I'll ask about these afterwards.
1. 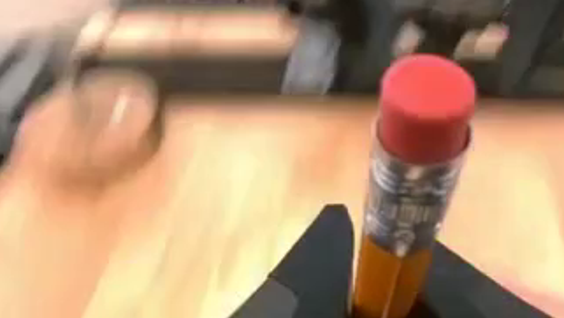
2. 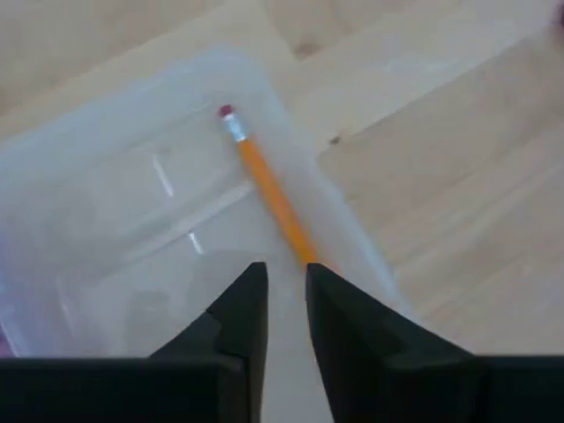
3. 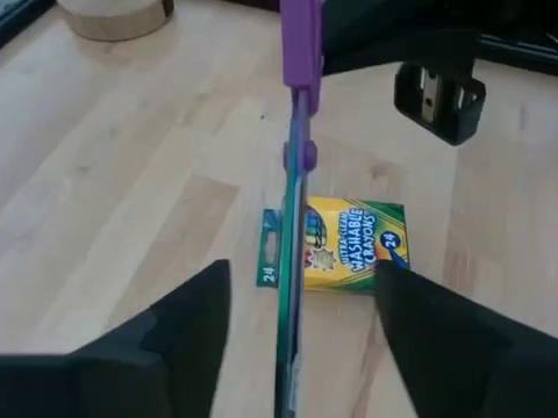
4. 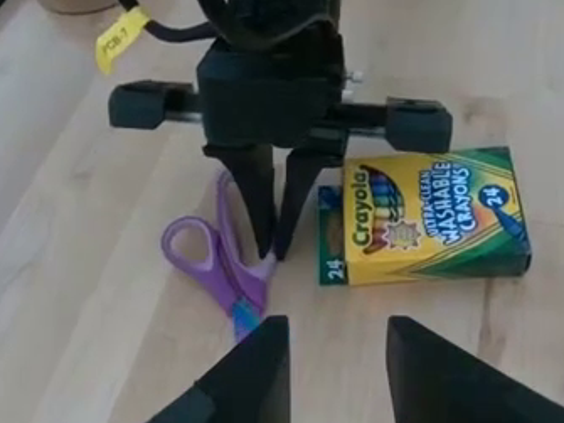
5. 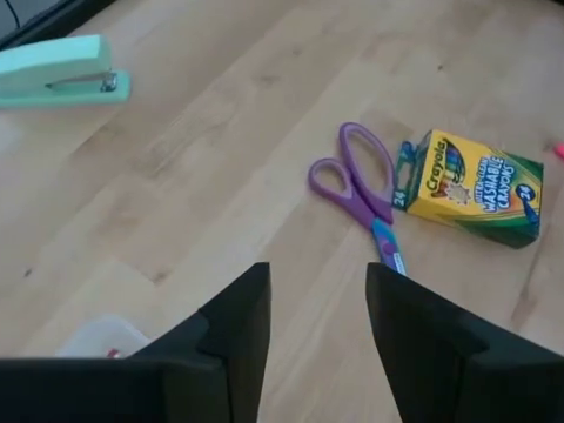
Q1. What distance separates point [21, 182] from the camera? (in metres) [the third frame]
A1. 0.340 m

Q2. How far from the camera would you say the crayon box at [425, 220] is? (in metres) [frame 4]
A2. 0.301 m

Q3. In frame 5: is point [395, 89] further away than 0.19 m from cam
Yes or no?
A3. yes

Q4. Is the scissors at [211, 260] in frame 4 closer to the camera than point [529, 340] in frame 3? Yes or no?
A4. no

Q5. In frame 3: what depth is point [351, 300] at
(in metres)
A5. 0.293 m

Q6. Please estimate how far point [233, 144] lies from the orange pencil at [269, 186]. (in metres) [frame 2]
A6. 0.027 m

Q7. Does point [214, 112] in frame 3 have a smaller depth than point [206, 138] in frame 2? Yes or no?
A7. no

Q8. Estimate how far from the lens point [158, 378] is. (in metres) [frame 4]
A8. 0.305 m

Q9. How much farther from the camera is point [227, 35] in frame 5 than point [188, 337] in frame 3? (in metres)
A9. 0.334 m

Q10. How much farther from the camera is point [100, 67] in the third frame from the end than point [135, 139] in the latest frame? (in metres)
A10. 0.088 m

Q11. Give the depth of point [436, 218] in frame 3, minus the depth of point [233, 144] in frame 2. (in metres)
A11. 0.151 m

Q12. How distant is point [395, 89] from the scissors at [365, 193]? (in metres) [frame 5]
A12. 0.134 m

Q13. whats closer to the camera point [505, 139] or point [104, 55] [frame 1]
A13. point [505, 139]

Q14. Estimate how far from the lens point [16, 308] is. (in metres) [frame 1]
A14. 0.467 m

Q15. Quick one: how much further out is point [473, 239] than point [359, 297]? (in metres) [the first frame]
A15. 0.387 m

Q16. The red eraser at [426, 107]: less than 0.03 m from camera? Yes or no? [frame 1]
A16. no

